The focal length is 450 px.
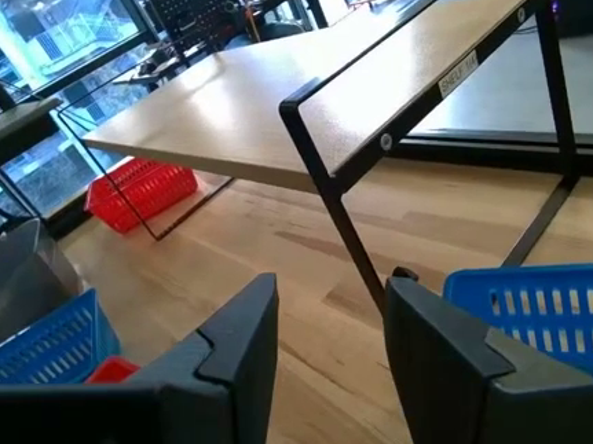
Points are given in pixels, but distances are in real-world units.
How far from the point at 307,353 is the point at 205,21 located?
7.979 feet

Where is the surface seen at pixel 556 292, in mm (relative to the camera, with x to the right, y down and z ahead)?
(125, 34, 216)

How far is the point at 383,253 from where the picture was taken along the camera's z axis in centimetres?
36.2

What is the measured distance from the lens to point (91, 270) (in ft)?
1.870

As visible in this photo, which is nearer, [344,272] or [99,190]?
[344,272]

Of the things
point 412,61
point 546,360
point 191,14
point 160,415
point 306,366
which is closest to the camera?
point 160,415

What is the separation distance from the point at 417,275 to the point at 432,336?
10.17 inches

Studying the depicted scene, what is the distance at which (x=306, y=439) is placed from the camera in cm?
25.9

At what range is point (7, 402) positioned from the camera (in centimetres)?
3.4

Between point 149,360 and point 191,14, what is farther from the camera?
point 191,14

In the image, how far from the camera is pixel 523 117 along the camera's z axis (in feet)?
6.998

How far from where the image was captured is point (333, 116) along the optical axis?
22.6cm

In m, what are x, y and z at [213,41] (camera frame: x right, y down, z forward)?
(-0.454, -0.992, 2.427)

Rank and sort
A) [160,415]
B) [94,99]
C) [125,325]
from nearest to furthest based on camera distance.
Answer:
[160,415], [125,325], [94,99]

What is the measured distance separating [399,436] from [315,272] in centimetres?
16.2

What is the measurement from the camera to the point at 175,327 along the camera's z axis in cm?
39.8

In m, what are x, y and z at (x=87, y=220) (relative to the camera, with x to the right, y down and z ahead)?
(-0.347, -0.002, 0.734)

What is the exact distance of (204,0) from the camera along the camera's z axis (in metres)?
2.353

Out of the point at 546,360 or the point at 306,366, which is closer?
the point at 546,360

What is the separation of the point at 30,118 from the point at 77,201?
1.256ft

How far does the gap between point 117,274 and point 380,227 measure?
12.85 inches

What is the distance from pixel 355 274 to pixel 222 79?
236 millimetres

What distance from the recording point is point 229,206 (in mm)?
553
